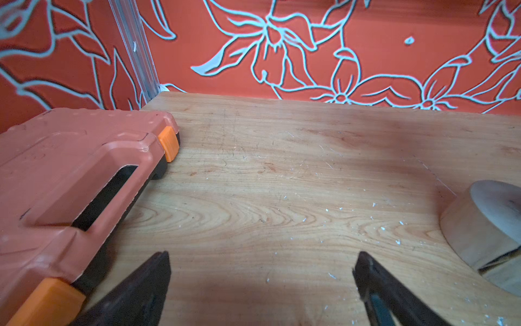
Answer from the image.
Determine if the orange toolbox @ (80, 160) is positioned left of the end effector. yes
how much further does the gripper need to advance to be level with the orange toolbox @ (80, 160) 107 millimeters
